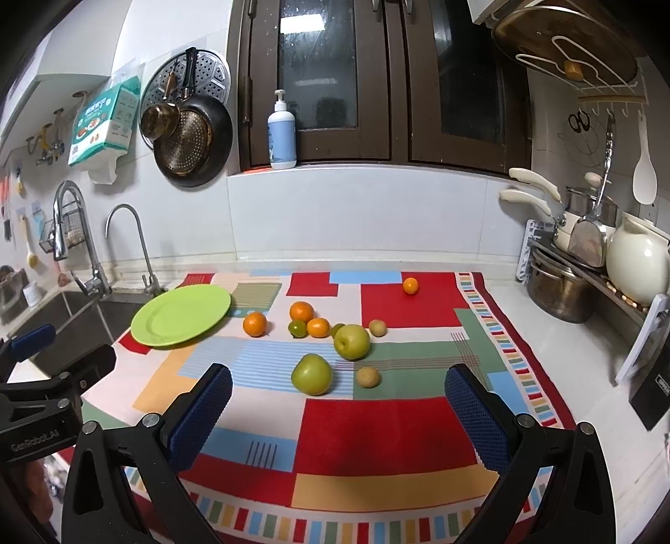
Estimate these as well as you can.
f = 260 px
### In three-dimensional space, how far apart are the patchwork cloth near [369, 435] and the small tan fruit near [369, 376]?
The distance from the patchwork cloth near [369, 435] to the small tan fruit near [369, 376] is 7.5 cm.

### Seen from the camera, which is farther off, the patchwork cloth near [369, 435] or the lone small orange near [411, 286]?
Between the patchwork cloth near [369, 435] and the lone small orange near [411, 286], the greater distance from the camera belongs to the lone small orange.

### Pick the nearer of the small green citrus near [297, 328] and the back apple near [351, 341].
The small green citrus near [297, 328] and the back apple near [351, 341] differ in depth, and the closer of them is the back apple.

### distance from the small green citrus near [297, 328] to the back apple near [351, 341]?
The Euclidean distance from the small green citrus near [297, 328] to the back apple near [351, 341] measures 9.7 cm.

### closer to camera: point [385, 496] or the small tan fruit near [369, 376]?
Between the small tan fruit near [369, 376] and point [385, 496], the nearer to the camera turns out to be point [385, 496].

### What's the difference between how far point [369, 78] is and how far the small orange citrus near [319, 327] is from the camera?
Seen from the camera, point [369, 78] lies further off than the small orange citrus near [319, 327] by about 6.0 cm.

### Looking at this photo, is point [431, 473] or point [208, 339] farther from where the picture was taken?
For point [431, 473] versus point [208, 339], the deeper object is point [208, 339].

